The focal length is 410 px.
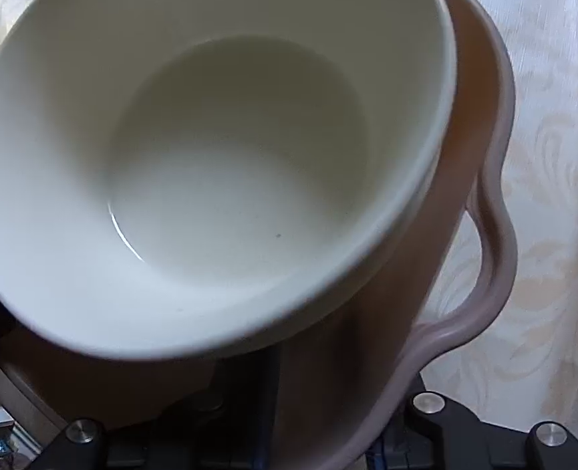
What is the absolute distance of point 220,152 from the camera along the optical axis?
11.4cm

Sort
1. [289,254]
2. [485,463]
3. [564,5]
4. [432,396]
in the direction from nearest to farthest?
[485,463]
[432,396]
[289,254]
[564,5]

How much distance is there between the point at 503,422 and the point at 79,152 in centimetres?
17.1

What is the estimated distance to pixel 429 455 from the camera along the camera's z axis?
0.066 m

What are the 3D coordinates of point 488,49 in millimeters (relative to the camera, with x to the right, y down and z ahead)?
(48, -45, 84)

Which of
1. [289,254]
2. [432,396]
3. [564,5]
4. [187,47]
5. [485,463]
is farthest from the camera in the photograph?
[564,5]

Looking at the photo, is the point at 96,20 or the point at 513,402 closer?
the point at 96,20

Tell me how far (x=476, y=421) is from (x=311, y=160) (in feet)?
0.247

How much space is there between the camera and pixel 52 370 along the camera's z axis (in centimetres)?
9.7

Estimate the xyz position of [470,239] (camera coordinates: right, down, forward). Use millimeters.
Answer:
(69, 2, 146)

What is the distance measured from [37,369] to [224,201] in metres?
0.074

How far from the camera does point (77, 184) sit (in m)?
0.109

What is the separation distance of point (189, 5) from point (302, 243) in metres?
0.083

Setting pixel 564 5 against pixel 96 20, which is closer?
pixel 96 20

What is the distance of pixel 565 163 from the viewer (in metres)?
0.143

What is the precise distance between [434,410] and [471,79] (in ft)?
0.250

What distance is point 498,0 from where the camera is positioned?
168 mm

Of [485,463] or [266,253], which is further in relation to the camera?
[266,253]

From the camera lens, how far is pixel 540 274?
13.6cm

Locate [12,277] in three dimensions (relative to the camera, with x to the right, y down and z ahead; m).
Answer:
(-0.053, 0.009, 0.066)

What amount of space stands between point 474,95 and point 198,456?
0.098m

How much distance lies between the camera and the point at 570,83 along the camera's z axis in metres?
0.150

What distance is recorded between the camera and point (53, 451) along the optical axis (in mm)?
61
